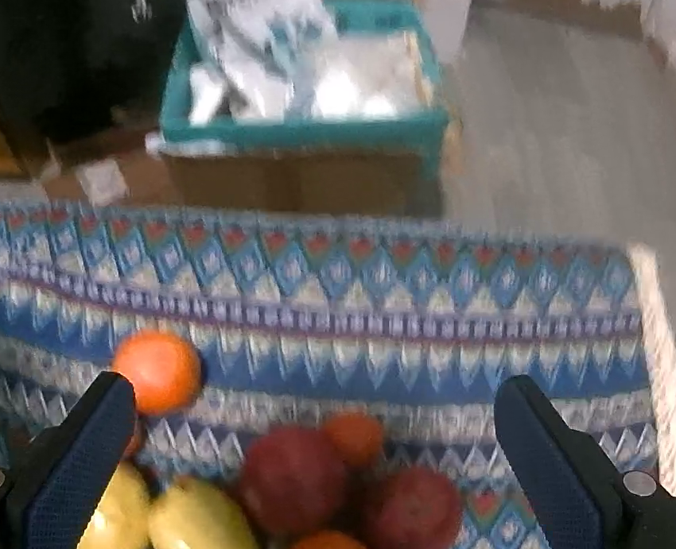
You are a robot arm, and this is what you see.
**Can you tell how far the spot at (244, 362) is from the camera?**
approximately 37.2 cm

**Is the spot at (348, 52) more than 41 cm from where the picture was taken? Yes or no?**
yes

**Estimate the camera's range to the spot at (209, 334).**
approximately 38.0 cm

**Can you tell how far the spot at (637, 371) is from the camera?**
approximately 34.8 cm

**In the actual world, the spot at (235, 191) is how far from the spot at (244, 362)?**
approximately 31.7 cm

